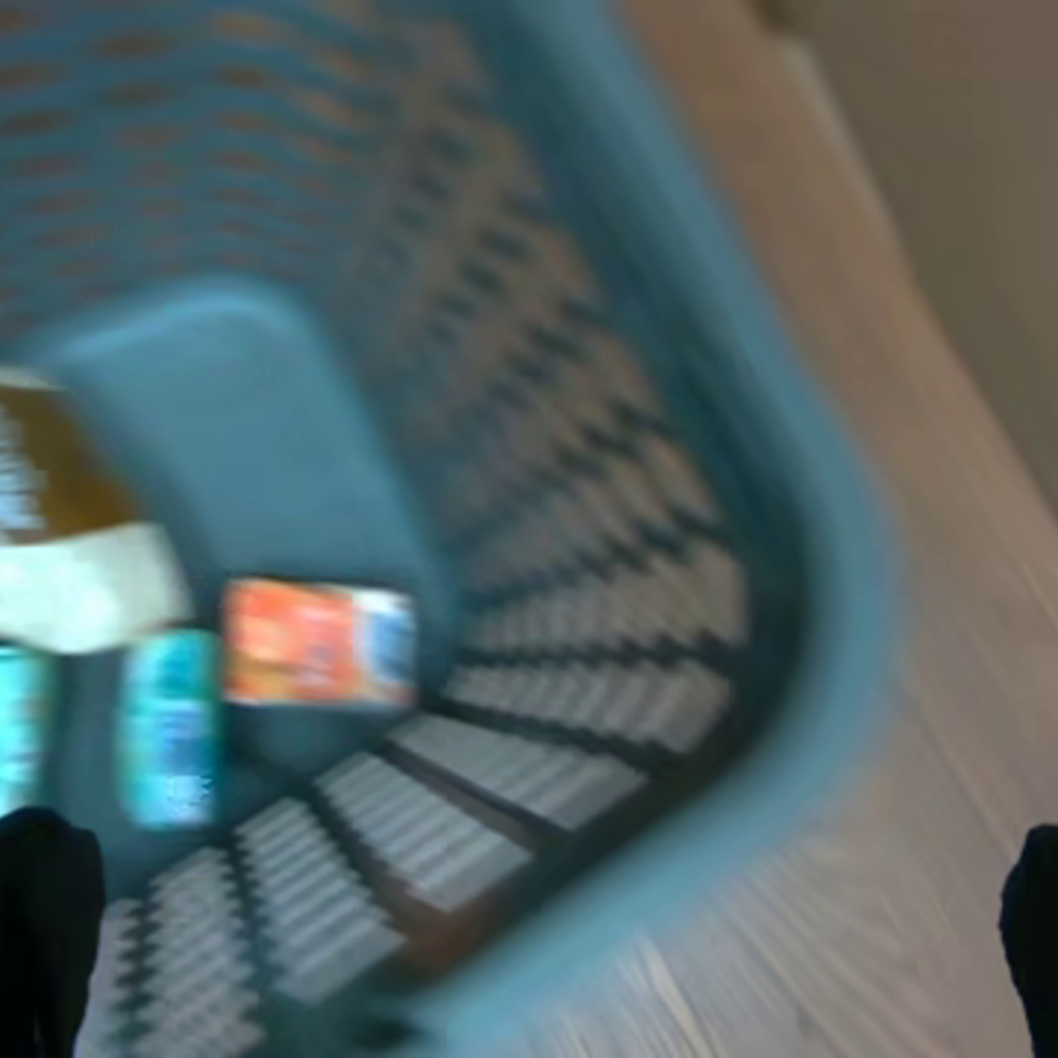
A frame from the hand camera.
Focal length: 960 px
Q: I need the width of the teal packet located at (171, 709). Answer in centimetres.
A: 3.6 centimetres.
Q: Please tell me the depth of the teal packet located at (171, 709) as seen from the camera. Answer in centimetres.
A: 36.4 centimetres.
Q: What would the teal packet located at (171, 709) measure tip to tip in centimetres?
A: 7.3 centimetres.
